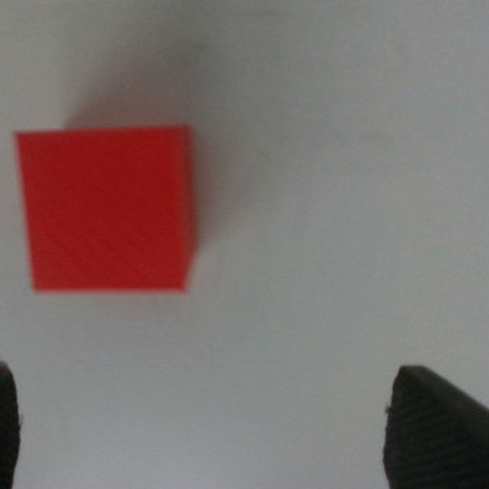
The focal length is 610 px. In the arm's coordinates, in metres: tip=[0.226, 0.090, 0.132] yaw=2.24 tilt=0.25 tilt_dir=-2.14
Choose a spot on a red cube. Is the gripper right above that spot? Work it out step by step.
Red cube: at (103, 208)
Going straight down, the gripper lands at: (209, 295)
Offset right in the picture ≈ -0.030 m
Offset up in the picture ≈ 0.036 m
Picture right, in the arm's axes = (cos(yaw), sin(yaw)) = (cos(2.24), sin(2.24)) = (-0.620, 0.784)
Picture up, in the arm's axes = (-sin(yaw), cos(yaw)) = (-0.784, -0.620)
Move = offset right × picture right + offset up × picture up = -0.030 × (-0.620, 0.784) + 0.036 × (-0.784, -0.620) = (-0.010, -0.046) m
New position = tip + move = (0.226, 0.090) + (-0.010, -0.046) = (0.216, 0.044) m
Length of the move = √((-0.010)² + (-0.046)²) = 0.047 m
Lined up (within 0.02 m)? 0.047 ≥ 0.02, so no
